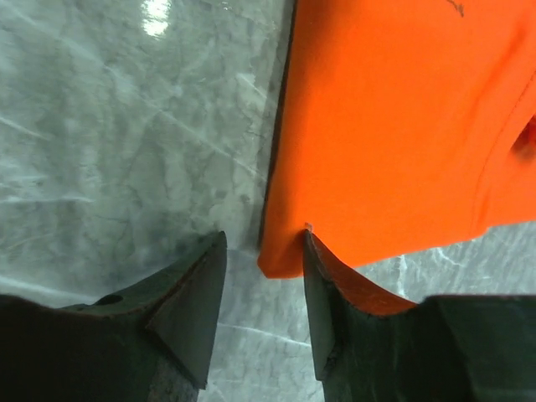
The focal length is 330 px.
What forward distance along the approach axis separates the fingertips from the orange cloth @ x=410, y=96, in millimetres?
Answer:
~61 mm
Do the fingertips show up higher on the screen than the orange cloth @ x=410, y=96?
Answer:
No
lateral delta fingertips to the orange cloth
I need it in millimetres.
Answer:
Right by 72 mm
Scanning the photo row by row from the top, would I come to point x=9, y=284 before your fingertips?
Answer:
No
